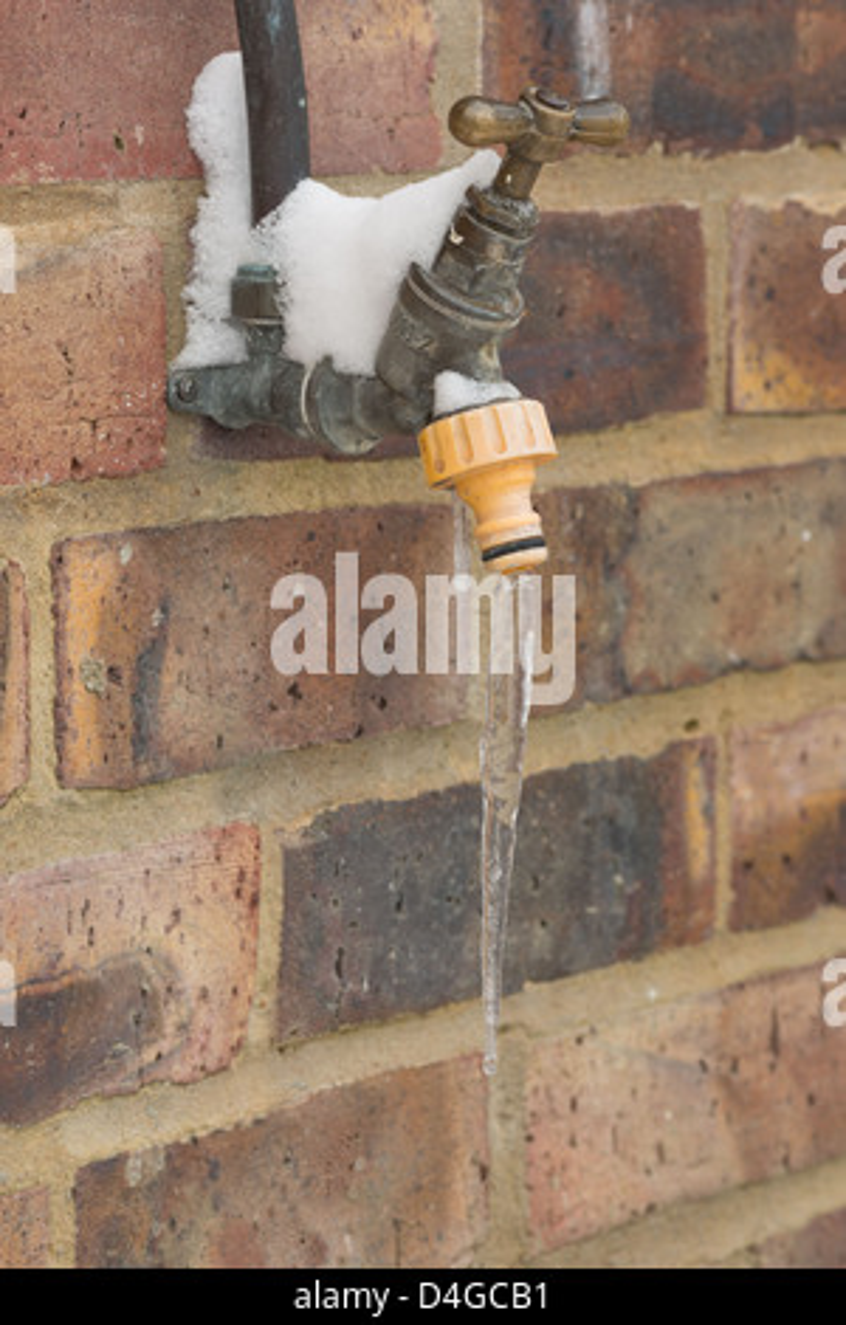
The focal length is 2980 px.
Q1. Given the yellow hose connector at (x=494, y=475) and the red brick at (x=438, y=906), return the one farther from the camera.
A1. red brick

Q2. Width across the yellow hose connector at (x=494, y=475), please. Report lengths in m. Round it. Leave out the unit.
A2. 0.04

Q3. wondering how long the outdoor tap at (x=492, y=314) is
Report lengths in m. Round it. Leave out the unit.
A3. 0.16

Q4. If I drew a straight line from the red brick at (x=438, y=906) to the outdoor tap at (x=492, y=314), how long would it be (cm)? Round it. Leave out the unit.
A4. 28

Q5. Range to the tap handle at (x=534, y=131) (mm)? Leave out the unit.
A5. 967

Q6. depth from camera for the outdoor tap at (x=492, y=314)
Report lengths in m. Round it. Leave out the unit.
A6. 1.01

